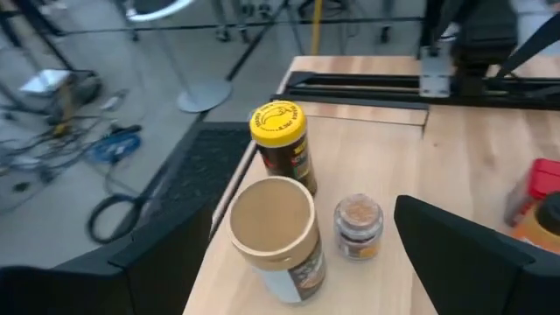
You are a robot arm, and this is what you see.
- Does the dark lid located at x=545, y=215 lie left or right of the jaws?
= right
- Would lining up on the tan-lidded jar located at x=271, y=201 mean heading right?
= no
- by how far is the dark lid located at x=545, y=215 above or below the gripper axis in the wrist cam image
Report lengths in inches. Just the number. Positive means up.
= -4.0
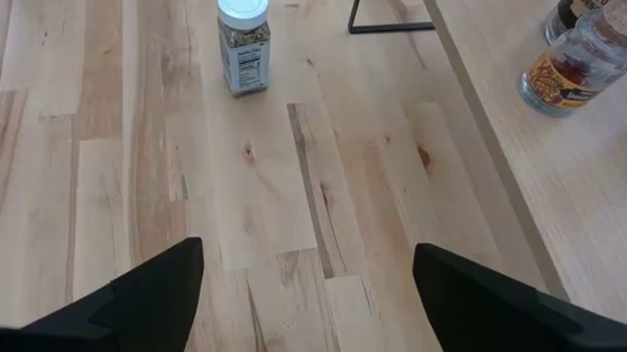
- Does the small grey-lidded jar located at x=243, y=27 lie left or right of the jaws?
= left
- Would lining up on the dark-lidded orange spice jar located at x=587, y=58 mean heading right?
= yes
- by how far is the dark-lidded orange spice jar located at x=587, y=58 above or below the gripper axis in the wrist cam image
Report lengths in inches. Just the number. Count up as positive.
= 2.2
